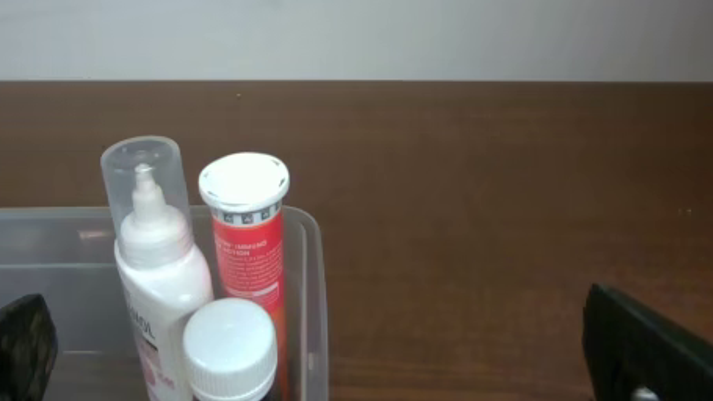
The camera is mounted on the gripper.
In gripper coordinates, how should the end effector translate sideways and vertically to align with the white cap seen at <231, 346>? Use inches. 0.8 in to the left; 2.2 in down.
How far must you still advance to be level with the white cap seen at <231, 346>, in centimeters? 4.5 cm.
